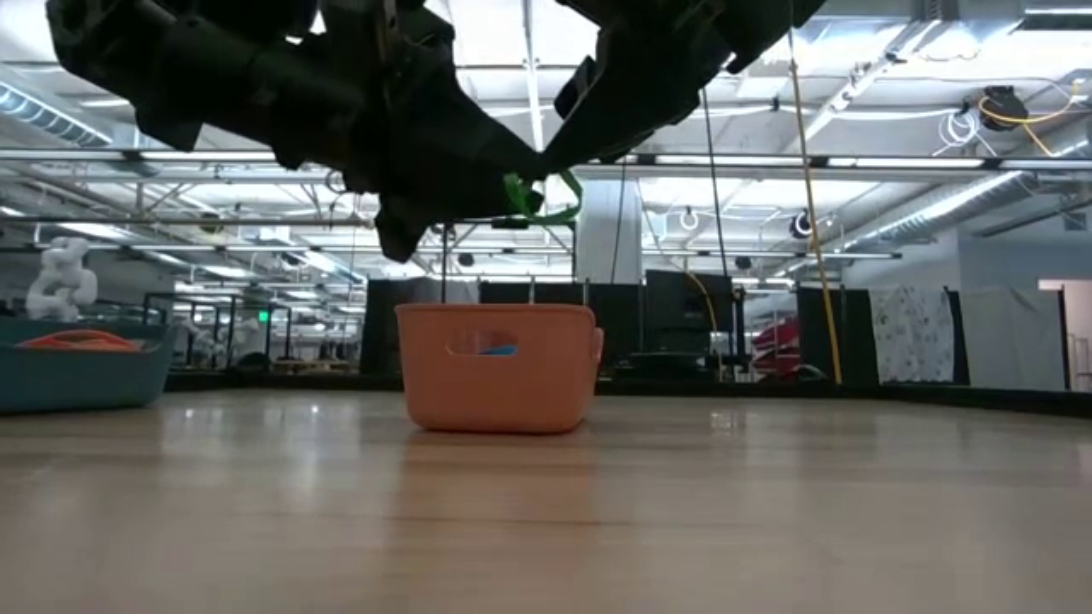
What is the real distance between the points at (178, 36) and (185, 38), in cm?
0.4
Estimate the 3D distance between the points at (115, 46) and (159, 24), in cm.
2.5
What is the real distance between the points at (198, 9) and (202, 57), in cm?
3.7
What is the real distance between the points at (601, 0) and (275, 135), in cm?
19.7
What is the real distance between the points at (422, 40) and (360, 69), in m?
0.102
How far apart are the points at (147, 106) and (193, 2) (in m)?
0.060
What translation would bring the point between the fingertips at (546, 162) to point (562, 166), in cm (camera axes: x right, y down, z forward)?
0.8, 0.2, -0.2
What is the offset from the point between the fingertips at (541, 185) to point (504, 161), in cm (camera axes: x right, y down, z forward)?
-1.8, -0.7, -2.4
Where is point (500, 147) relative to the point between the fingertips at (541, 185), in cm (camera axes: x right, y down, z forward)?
-2.0, -1.4, -2.2
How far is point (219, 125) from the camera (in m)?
0.301
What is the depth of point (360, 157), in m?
0.292
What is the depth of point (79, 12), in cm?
29.0
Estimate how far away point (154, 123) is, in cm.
29.1
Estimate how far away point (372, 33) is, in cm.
24.0
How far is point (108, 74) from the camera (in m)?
0.297
